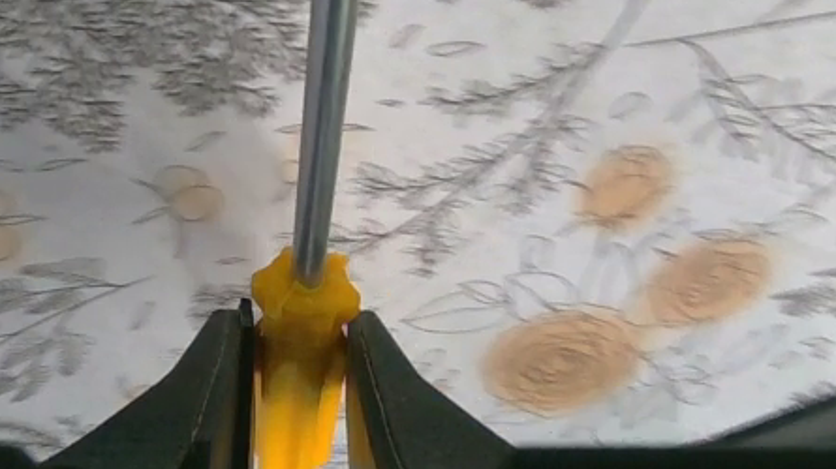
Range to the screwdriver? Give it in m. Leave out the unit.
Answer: 0.137
